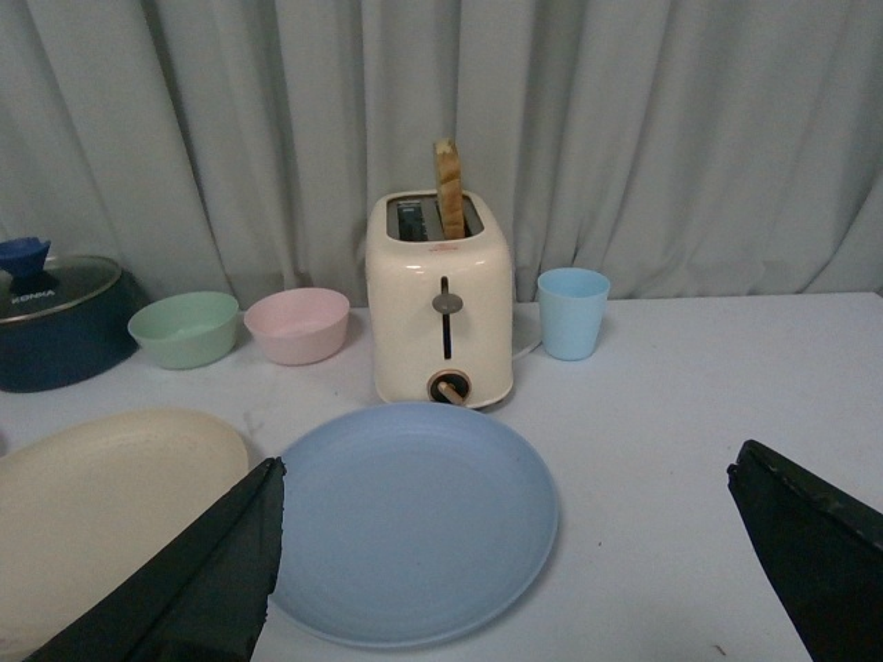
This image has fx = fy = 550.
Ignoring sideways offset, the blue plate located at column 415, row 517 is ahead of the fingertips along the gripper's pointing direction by 219 mm.
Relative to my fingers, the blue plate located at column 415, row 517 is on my left.
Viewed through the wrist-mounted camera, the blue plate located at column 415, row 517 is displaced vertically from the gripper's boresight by 260 mm down.
